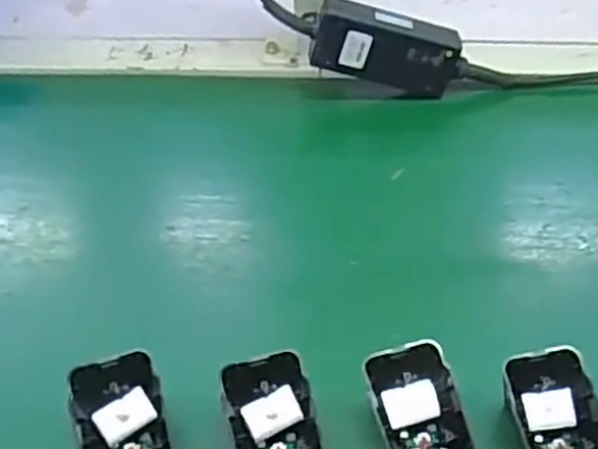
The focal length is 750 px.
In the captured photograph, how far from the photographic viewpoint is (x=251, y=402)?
397mm

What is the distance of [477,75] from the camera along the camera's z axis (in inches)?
24.08

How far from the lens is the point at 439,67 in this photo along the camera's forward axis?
0.604 meters

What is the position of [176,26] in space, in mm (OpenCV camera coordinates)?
(-113, -185, 729)

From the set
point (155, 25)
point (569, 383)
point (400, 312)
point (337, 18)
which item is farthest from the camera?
point (400, 312)

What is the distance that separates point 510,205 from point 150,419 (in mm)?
494

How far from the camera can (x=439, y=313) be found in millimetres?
807

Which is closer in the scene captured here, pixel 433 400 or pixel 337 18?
pixel 433 400

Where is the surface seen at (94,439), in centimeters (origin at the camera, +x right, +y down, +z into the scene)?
(-10.3, 10.9, 39.2)

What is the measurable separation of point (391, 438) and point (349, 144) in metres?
0.405

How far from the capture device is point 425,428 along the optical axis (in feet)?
1.276

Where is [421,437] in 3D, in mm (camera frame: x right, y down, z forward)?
(63, 110, 383)

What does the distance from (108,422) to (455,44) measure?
0.389 meters

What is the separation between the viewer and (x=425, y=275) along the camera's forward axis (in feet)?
2.630

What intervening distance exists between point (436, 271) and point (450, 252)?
0.026 m

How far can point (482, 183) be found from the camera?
2.520 feet

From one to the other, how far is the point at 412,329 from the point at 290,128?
25.5 centimetres

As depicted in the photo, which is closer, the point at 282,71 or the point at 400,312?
the point at 282,71

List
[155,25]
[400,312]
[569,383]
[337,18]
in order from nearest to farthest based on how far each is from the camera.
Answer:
[569,383]
[337,18]
[155,25]
[400,312]

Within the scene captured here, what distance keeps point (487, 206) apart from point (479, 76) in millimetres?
203

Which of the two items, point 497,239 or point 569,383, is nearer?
point 569,383

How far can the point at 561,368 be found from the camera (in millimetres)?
381

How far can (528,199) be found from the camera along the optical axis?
2.523 ft
